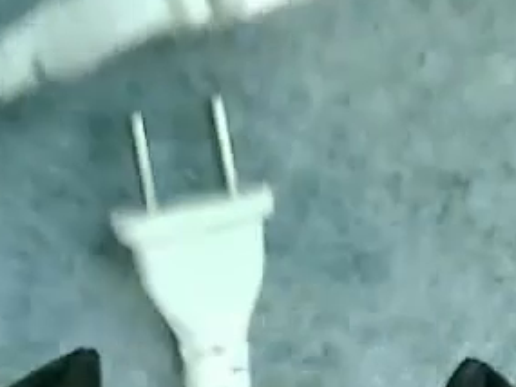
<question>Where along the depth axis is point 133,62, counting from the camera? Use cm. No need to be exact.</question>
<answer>13</answer>
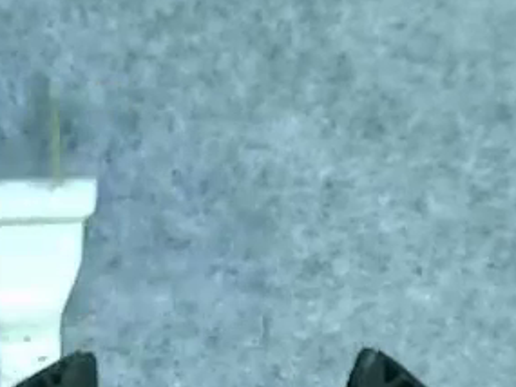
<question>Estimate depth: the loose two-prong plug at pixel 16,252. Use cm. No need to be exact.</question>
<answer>13</answer>
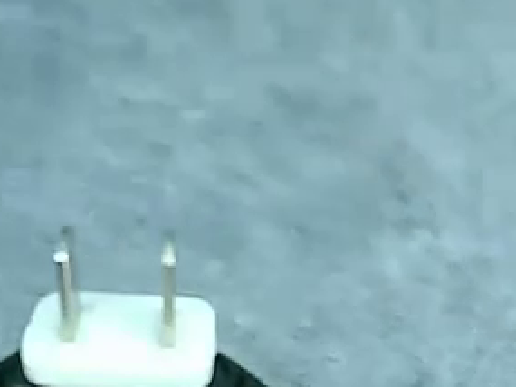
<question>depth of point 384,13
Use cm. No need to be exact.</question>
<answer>16</answer>
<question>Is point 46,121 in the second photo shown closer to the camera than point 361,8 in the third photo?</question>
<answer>Yes</answer>
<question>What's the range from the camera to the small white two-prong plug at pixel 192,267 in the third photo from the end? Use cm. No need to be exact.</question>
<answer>13</answer>
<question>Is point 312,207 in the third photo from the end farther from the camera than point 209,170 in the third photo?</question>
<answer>No</answer>
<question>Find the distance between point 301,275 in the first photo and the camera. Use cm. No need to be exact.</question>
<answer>14</answer>
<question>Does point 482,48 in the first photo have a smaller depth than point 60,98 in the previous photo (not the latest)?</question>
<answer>No</answer>
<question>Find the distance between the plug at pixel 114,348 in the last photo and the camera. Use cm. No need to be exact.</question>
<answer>11</answer>
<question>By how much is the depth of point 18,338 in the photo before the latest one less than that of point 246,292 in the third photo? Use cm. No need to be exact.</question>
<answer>4</answer>
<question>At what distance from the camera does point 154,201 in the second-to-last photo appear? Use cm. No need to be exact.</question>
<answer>13</answer>
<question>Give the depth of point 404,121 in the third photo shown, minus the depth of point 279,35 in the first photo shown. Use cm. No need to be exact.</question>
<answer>3</answer>
